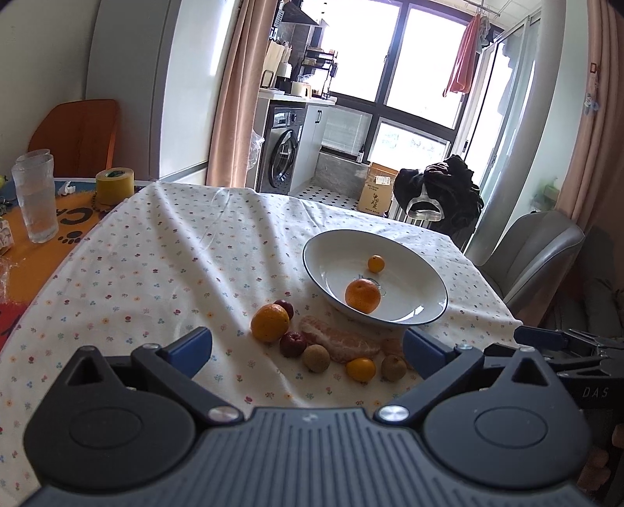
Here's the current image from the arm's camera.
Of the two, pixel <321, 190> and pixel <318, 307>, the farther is pixel <321, 190>.
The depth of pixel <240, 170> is 1371 millimetres.
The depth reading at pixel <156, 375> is 71 millimetres.
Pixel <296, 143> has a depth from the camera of 2100 millimetres.
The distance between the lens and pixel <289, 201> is 607 millimetres.
